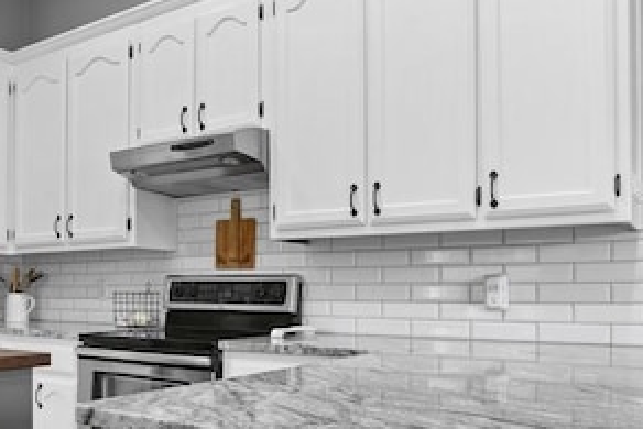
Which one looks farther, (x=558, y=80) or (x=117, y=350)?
(x=117, y=350)

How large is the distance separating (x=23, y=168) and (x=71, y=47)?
745mm

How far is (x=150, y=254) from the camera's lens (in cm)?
367

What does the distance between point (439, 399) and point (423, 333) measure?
72.3 inches

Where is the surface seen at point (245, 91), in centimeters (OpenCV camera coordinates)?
(-35, -54, 303)

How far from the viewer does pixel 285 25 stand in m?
2.94

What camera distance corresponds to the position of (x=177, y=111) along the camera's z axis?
3206 mm

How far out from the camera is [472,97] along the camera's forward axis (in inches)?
99.6

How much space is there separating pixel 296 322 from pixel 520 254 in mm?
1010

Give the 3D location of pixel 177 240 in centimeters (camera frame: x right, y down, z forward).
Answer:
(-79, 15, 359)

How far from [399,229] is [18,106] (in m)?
2.50

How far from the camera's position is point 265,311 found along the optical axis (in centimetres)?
311

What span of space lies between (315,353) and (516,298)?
827mm

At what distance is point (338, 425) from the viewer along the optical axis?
2.63 feet

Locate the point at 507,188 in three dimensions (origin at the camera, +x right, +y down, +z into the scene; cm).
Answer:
(62, -8, 244)

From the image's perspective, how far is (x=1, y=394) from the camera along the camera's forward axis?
174 centimetres

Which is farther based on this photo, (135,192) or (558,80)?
(135,192)

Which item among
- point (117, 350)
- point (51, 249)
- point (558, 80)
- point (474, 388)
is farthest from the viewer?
point (51, 249)

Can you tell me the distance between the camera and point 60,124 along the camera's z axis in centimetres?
363

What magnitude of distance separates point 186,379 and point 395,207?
1078mm

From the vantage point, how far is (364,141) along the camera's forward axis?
2714mm

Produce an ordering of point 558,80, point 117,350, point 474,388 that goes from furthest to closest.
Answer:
point 117,350 > point 558,80 > point 474,388

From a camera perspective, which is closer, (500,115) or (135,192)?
(500,115)
